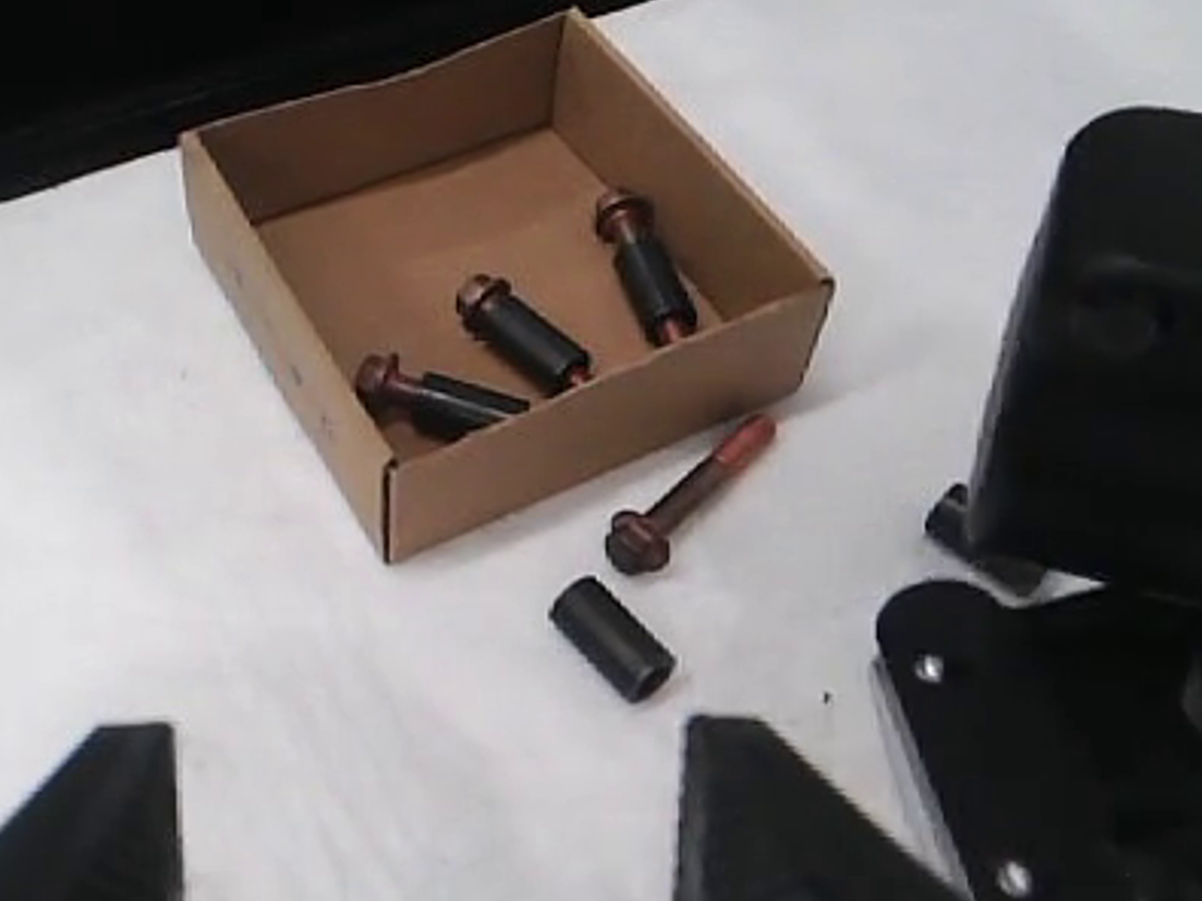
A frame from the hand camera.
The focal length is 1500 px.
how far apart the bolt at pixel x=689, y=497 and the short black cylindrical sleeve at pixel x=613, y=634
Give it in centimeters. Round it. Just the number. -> 6
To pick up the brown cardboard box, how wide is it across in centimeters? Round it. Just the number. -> 16
